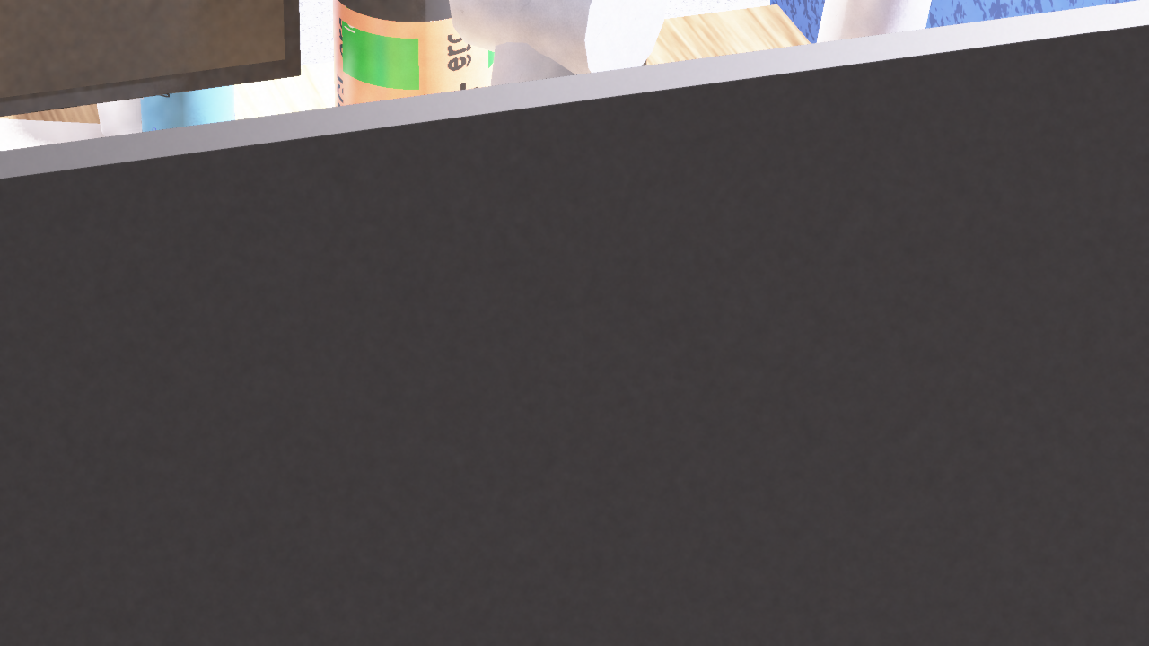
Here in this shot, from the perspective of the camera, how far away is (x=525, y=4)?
5.560 feet

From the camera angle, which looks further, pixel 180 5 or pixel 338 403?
pixel 180 5

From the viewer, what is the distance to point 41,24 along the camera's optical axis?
2083 millimetres

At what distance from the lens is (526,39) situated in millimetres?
1703

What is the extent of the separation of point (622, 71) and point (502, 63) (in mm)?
326

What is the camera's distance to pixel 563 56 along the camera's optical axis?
1696 millimetres

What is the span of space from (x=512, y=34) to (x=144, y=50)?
453mm

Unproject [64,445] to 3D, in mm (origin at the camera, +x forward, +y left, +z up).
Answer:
(1375, 178, -43)

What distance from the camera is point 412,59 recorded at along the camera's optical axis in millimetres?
2099

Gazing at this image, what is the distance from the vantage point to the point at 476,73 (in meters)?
2.121

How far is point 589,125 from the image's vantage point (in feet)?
4.524

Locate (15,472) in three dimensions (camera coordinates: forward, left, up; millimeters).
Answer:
(1374, 194, -52)

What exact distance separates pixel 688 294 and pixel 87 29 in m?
0.745

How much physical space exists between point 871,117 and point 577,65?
30.2 cm

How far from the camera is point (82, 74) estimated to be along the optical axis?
82.88 inches

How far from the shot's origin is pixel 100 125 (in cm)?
230.8

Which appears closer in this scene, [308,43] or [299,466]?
[299,466]

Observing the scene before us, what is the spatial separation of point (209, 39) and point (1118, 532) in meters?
0.744

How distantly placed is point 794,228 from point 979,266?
0.260 feet

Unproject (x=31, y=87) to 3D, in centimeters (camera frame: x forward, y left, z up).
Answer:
(209.9, 28.8, 12.5)

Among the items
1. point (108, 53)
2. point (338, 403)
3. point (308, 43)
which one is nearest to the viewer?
point (338, 403)

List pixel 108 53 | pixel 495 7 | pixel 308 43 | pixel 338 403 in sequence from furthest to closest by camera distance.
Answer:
pixel 308 43
pixel 108 53
pixel 495 7
pixel 338 403

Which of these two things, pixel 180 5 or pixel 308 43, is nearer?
pixel 180 5
